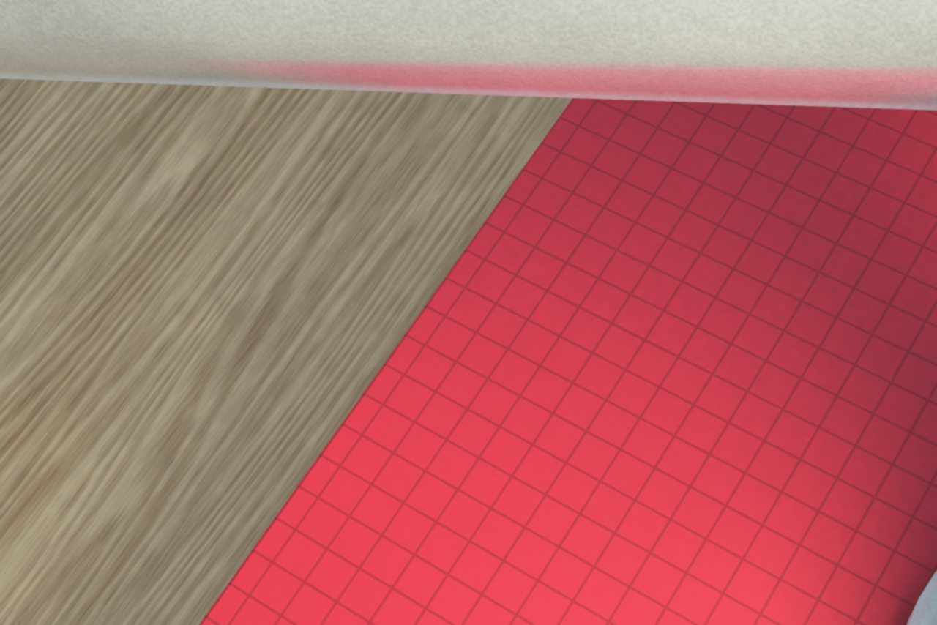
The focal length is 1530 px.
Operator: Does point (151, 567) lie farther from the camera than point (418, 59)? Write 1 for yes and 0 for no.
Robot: 1
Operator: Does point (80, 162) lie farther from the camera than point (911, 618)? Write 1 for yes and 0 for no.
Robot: 1
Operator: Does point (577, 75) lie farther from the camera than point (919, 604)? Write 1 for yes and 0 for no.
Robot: 0
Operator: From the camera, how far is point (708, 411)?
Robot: Roughly 64 cm
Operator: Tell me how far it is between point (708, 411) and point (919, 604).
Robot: Roughly 12 cm
